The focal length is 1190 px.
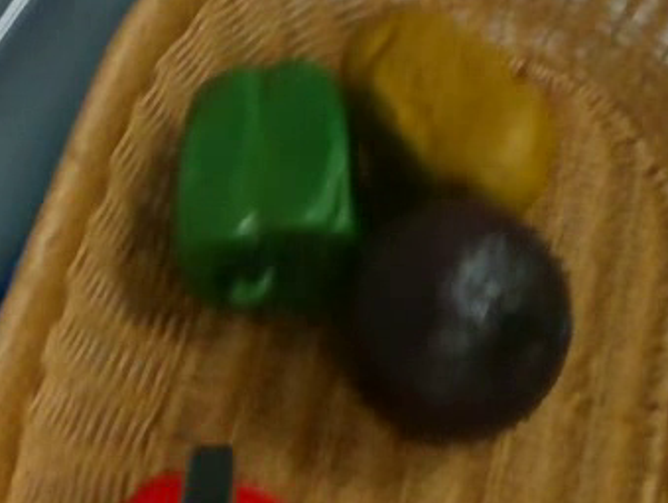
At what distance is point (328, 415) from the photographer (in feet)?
1.386

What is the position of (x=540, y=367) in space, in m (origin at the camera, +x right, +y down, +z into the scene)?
(0.065, 0.037, 0.376)

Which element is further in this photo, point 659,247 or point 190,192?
point 659,247

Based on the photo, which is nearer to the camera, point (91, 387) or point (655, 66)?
point (91, 387)

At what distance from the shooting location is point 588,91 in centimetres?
48.0

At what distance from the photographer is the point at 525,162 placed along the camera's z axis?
0.411 metres

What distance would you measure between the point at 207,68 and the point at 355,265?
0.109 meters

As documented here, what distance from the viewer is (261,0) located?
46.1 cm

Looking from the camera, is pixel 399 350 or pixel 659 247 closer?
pixel 399 350

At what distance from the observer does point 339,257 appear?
401 millimetres

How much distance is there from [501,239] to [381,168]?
2.87 inches

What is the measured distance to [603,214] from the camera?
0.458 meters

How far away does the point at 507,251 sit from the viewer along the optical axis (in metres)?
0.381

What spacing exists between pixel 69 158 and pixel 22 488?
0.107 meters

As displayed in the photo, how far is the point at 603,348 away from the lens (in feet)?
1.424

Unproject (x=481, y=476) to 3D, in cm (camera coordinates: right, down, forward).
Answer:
(5.1, 7.8, 41.2)

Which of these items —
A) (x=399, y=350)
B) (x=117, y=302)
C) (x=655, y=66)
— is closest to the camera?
(x=399, y=350)

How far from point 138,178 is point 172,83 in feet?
0.128

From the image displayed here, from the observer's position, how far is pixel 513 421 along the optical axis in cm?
38.1

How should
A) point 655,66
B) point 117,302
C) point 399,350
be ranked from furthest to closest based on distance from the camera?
point 655,66 > point 117,302 > point 399,350

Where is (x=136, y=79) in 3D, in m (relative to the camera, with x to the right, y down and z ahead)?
(-0.070, -0.061, 0.422)

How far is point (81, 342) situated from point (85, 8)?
41.0cm
